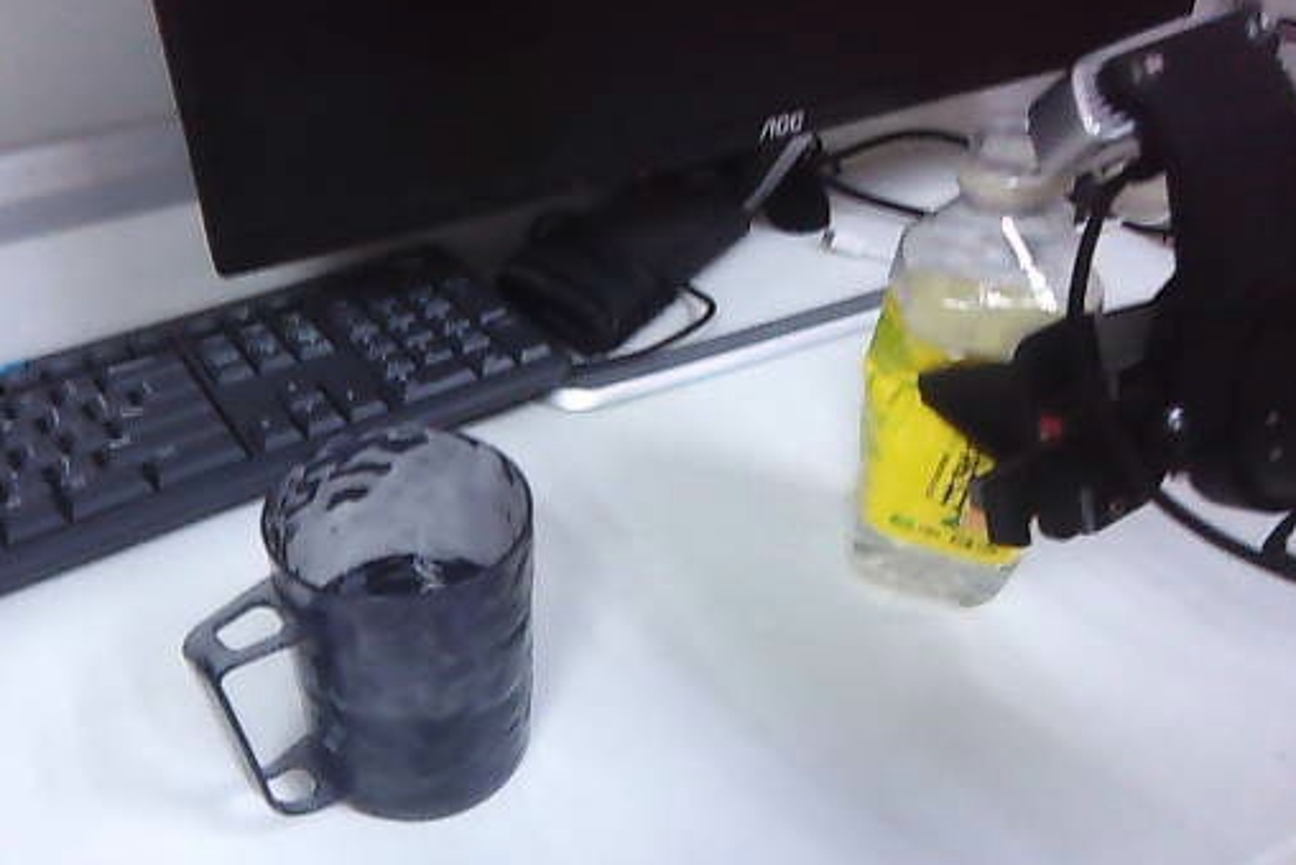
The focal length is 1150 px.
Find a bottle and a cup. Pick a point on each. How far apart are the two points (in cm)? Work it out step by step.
Bottle: at (983, 266), depth ≈ 35.8 cm
Cup: at (399, 534), depth ≈ 38.1 cm
Offset across the image ≈ 20.1 cm
Depth offset = 38.1 - 35.8 = 2.3 cm
Straight-line distance = √(offset across the image² + depth offset²) = √(20.1² + 2.3²) = 20.2 cm
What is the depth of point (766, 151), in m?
0.599
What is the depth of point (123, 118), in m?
0.515
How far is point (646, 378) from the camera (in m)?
0.527
